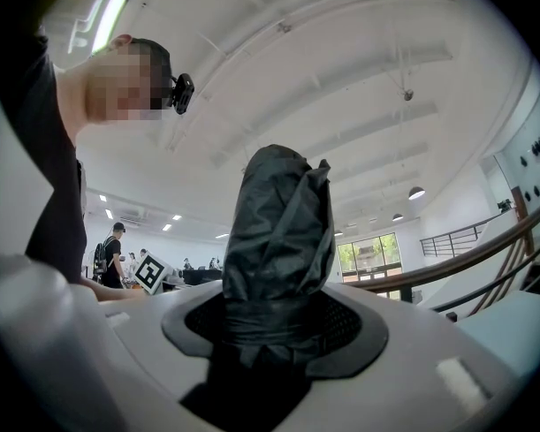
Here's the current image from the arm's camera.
camera to the point at (339, 178) longer than camera to the point at (159, 145)? True or false? -> True.
Along the viewing direction, how far away is the point at (234, 170)? -> 11.2 ft.
How far do you reckon the point at (224, 190) is from the point at (234, 170)? -> 2.7 ft.
The point at (339, 178) to the point at (384, 179), how far? -> 6.2 ft.
